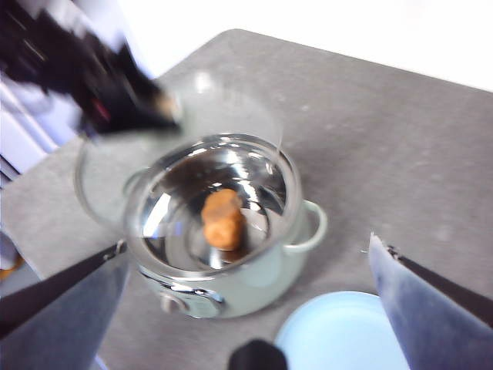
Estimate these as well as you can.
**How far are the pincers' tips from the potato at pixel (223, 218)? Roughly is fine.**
34 cm

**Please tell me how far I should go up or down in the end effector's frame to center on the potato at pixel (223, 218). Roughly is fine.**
down 14 cm

